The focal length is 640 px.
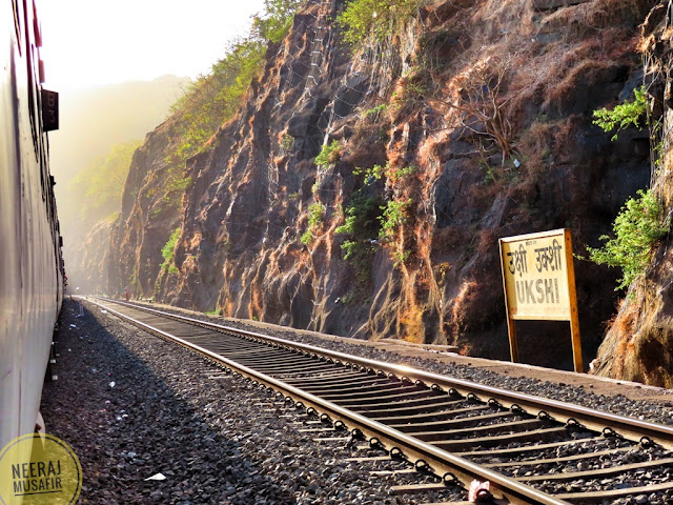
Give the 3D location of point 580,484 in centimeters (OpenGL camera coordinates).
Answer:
(172, -164, -451)

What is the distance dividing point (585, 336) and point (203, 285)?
99.8ft

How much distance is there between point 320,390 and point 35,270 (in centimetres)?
470

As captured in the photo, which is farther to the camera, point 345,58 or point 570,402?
point 345,58

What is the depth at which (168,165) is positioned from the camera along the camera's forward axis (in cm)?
6562

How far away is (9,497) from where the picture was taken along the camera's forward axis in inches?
108

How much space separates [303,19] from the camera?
117 feet

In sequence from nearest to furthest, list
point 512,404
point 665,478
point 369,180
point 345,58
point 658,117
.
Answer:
point 665,478, point 512,404, point 658,117, point 369,180, point 345,58

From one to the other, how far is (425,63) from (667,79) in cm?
1117

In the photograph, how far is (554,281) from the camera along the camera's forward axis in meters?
10.6

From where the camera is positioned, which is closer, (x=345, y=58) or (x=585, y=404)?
(x=585, y=404)

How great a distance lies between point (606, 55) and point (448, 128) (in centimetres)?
433

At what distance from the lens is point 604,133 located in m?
14.1

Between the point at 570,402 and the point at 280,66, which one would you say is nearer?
the point at 570,402

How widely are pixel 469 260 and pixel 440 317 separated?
1532 millimetres

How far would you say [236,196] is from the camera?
1462 inches

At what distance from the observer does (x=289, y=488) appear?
4934mm

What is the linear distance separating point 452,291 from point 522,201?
2.64 meters

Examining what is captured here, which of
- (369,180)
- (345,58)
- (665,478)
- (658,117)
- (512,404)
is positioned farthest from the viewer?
(345,58)

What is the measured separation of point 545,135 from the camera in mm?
14891

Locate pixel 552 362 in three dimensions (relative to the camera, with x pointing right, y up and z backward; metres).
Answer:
(4.61, -2.34, -13.65)

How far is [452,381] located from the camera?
8117 mm

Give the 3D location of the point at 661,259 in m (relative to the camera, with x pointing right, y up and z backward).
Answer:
(4.69, -0.10, -9.22)
